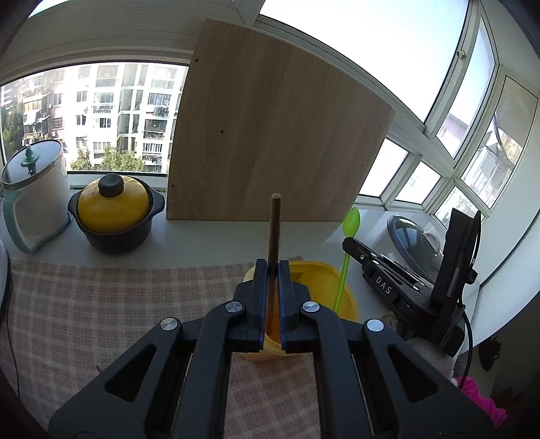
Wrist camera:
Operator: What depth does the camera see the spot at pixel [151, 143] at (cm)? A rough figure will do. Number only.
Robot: 42
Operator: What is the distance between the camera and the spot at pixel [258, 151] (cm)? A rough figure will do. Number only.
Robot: 41
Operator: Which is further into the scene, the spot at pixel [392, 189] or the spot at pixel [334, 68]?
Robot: spot at pixel [392, 189]
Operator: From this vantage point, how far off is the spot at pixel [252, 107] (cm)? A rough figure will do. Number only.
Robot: 35
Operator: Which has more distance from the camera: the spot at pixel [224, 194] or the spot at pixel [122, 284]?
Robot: spot at pixel [224, 194]
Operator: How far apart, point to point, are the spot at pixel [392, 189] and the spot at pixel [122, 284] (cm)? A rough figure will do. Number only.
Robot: 107
